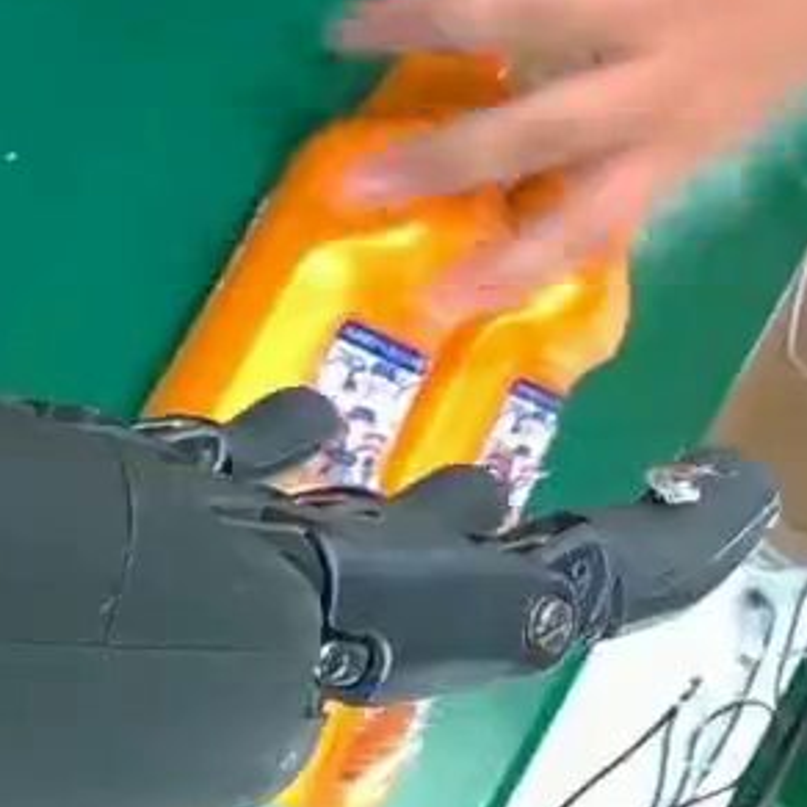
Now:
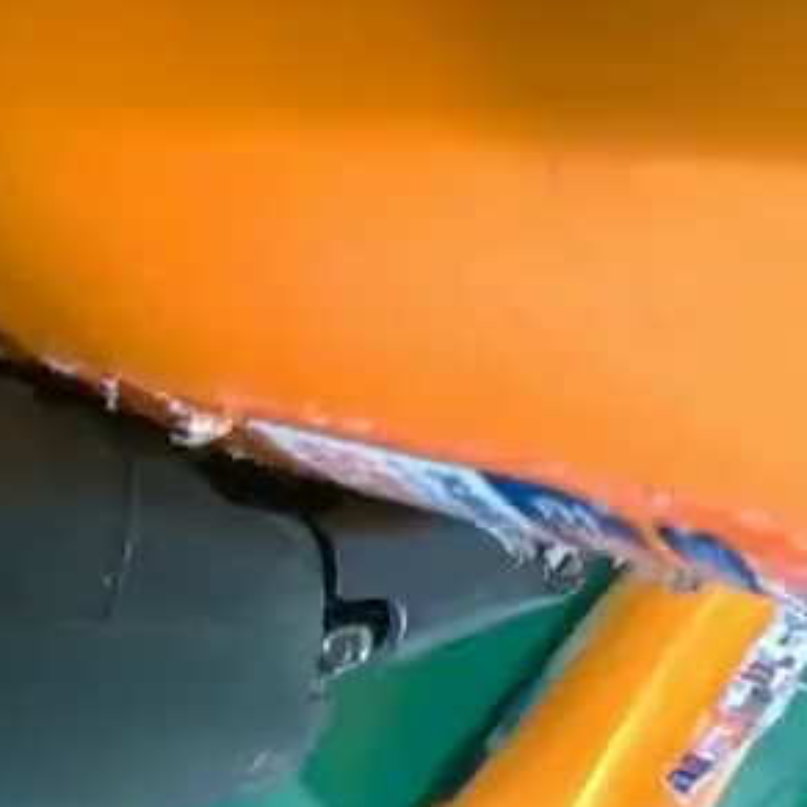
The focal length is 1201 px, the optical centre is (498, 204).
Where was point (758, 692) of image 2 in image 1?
[499, 479]
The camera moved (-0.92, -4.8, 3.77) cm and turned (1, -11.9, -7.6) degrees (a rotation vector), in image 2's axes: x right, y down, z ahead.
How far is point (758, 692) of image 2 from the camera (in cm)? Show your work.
Same point in image 1: (499, 479)
Lens distortion: small
Without the rotation = (499, 479) rotated by (-1, 11.9, 7.6) degrees = (713, 521)
Shift in y = 521 - 692 = -171 px
Pixels from centre = 521 - 204 = 317 px
Depth = (focal length × move down - pixels from centre × move ahead) / shift = (1201 × (-4.8) - 317 × 3.77) / (-171) = (-5764.8 - 1195.09) / (-171) = -6959.89 / (-171) = 40.7 cm
